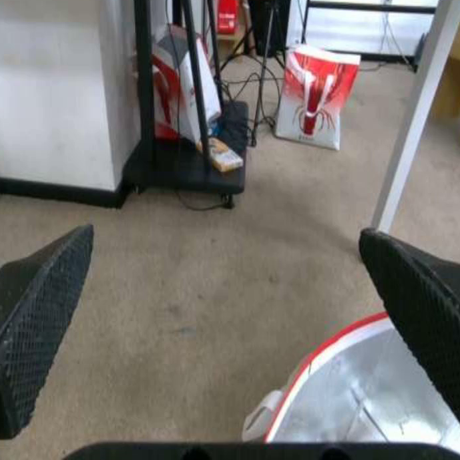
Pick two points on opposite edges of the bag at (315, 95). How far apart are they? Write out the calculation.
Actual size: about 25.5 cm
Opposite edges: (283, 88), (344, 102)
Size in pixels = sqrt((344 - 283)^2 + (102 - 88)^2) = 63 px
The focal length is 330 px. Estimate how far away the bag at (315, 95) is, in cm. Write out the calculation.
Depth = focal length * actual size / size in pixels = 330 * 25.5 / 63 = 133.6 cm
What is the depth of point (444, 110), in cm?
179.0
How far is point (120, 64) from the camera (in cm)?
101.0
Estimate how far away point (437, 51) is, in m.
0.675
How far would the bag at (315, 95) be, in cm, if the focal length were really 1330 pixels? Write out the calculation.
Depth = focal length * actual size / size in pixels = 1330 * 25.5 / 63 = 538.3 cm
